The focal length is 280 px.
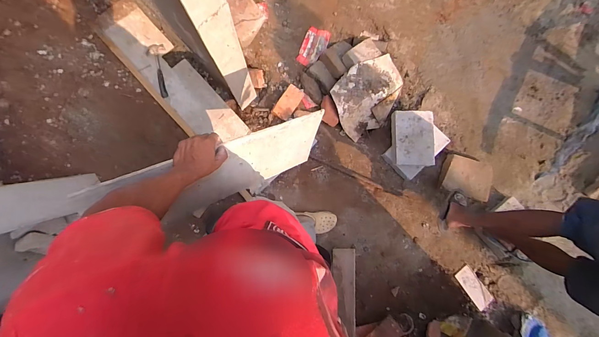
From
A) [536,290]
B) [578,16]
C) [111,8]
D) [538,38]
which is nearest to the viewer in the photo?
[536,290]

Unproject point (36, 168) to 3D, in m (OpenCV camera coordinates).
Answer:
(-1.164, 0.001, 1.248)

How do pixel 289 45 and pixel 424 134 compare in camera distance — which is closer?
pixel 424 134

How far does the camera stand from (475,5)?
1567mm

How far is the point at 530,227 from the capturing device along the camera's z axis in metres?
1.19

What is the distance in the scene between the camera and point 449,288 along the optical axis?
1.36 m

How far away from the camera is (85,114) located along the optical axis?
1.31 metres

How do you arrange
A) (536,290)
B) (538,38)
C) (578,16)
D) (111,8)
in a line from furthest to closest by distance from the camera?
(538,38)
(578,16)
(111,8)
(536,290)

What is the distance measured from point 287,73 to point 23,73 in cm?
122.8

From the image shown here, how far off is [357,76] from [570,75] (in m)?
1.19

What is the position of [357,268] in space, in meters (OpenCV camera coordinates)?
(0.284, 0.489, 1.381)

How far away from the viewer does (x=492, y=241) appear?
1305 mm

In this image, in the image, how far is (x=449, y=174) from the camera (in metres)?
1.47

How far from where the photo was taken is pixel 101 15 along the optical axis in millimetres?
1375

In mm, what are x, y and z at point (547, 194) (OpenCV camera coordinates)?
(1277, 133, 1453)

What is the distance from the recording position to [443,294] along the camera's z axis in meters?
1.36

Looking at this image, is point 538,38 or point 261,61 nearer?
point 261,61

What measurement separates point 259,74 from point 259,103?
0.15m

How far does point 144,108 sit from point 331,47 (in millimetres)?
1024

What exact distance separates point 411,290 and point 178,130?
4.470 ft

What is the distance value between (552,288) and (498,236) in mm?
262

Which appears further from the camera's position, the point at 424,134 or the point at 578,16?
the point at 578,16

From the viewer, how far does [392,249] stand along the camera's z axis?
4.724 feet
